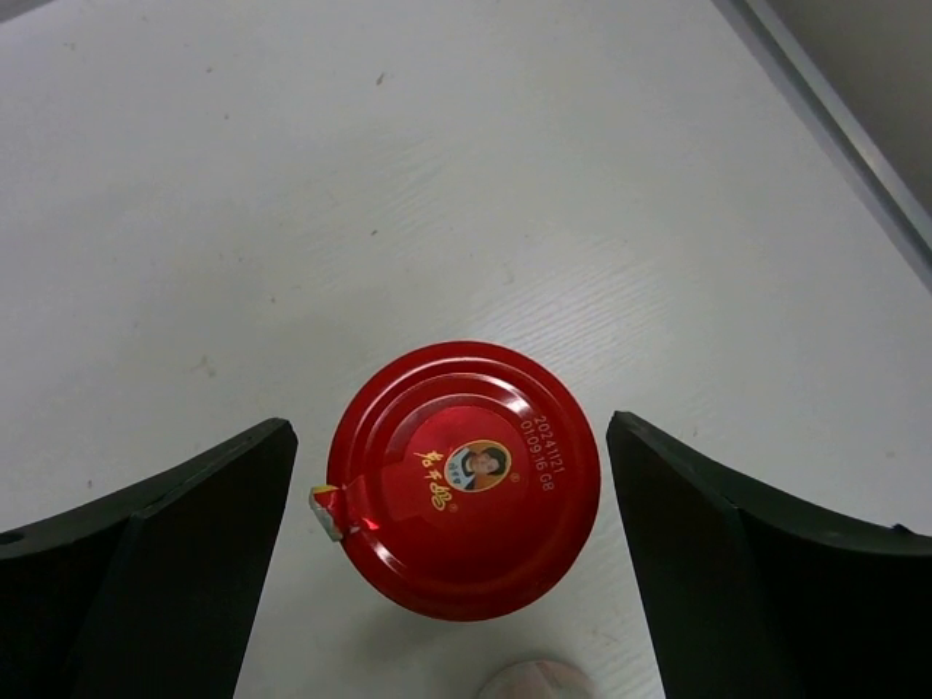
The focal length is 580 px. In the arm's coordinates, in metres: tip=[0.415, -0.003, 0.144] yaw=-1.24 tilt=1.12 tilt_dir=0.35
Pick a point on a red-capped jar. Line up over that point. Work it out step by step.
Red-capped jar: at (457, 501)
Going straight down, the gripper lands at: (449, 428)
Gap right in the image ≈ 0.003 m
Gap up in the image ≈ -0.019 m
Image right, in the arm's axes = (cos(yaw), sin(yaw)) = (cos(-1.24), sin(-1.24)) = (0.325, -0.946)
Image up, in the arm's axes = (-sin(yaw), cos(yaw)) = (0.946, 0.325)
Move = gap right × image right + gap up × image up = 0.003 × (0.325, -0.946) + (-0.019) × (0.946, 0.325) = (-0.017, -0.009) m
New position = tip + move = (0.415, -0.003) + (-0.017, -0.009) = (0.398, -0.012) m
Length of the move = √((-0.017)² + (-0.009)²) = 0.019 m
Lined up to begin with (within 0.02 m)? 0.019 < 0.02, so yes
